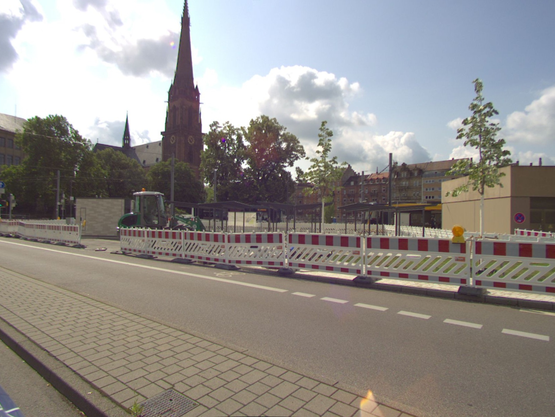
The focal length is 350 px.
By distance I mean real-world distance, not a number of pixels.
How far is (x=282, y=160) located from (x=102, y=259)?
59654mm

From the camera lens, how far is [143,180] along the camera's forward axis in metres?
77.7

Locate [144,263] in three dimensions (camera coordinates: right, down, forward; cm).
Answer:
(-467, 186, 1193)

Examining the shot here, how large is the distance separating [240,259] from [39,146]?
66.5m

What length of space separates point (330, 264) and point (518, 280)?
16.8 feet

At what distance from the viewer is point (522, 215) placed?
1997 cm

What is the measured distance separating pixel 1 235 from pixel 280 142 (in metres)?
47.4

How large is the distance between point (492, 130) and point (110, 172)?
79072 millimetres

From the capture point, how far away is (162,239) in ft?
41.0

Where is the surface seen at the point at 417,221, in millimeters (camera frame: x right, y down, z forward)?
(13777, 1226, 35145)

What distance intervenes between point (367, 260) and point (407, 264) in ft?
5.83

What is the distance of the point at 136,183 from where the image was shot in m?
76.4

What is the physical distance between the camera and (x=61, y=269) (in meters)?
9.47

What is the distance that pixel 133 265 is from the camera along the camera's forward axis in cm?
1099

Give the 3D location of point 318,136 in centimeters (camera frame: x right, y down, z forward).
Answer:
(181, -313, 1560)

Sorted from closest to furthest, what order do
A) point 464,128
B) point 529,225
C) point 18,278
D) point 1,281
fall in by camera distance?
point 1,281, point 18,278, point 464,128, point 529,225

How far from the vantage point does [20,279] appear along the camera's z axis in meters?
7.03

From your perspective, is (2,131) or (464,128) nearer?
(464,128)

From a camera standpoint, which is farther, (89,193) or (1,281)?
(89,193)

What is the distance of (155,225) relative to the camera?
53.5ft

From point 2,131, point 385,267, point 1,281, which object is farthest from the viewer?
point 2,131

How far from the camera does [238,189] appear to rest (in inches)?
2486

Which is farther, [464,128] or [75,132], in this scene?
[75,132]
